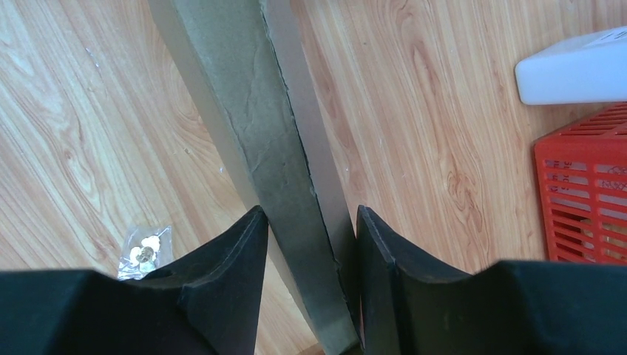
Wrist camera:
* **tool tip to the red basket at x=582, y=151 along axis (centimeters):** 12
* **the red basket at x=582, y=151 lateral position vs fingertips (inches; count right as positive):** 10
